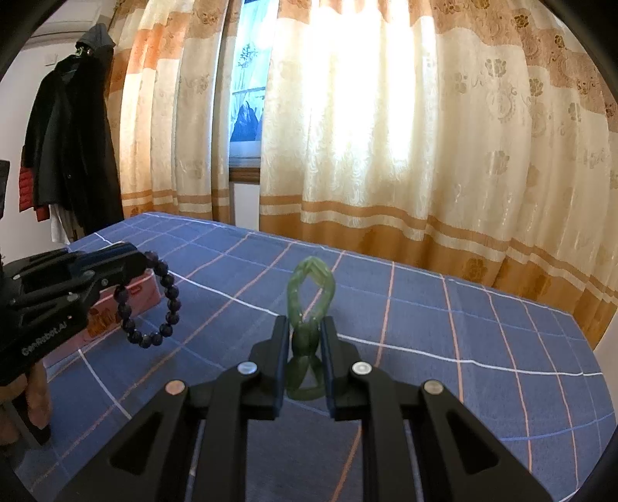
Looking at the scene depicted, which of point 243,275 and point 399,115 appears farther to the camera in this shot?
point 399,115

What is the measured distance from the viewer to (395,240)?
0.729 meters

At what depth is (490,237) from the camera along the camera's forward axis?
53.9cm

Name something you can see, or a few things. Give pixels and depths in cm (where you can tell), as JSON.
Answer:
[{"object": "blue checked bedsheet", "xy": [425, 328], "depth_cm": 24.5}, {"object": "twisted green jade-like bangle", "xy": [309, 294]}]

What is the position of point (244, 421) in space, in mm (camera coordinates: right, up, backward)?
(-18, -50, -62)

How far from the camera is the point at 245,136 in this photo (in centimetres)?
95.3

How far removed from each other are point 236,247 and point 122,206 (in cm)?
103.1

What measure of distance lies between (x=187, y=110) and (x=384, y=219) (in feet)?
2.677

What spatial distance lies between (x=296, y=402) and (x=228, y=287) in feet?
0.610

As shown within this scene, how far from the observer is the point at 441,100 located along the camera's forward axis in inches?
17.94

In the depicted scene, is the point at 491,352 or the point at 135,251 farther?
the point at 491,352

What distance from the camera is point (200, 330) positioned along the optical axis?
22.8cm

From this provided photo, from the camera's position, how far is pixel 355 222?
69.7cm

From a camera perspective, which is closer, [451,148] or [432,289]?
[432,289]

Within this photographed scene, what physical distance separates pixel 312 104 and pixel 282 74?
0.169 m

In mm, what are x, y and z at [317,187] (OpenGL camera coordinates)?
(47, 226, -679)

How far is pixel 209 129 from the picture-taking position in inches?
27.82

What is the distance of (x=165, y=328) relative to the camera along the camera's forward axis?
0.189 metres
